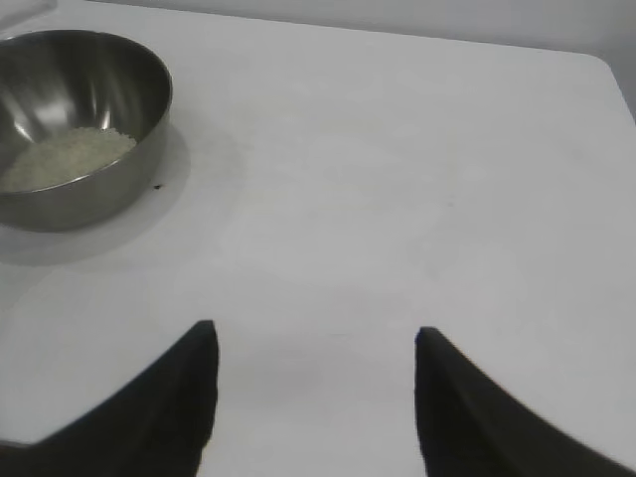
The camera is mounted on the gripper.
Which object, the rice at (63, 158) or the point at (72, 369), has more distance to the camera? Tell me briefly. the rice at (63, 158)
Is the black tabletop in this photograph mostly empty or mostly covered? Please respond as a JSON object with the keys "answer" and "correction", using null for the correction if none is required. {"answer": "mostly empty", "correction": "The tabletop is white, not black."}
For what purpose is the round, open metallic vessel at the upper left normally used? Holding or mixing food
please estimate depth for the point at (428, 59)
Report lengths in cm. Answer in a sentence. It's about 55.2 centimeters away.
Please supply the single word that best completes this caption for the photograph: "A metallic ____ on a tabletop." Bowl
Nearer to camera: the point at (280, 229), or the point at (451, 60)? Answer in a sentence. Pretty sure it's the point at (280, 229).
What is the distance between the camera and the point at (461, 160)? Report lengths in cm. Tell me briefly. About 45.5 centimeters from the camera.
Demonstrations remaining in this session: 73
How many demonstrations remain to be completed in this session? 73 demonstrations
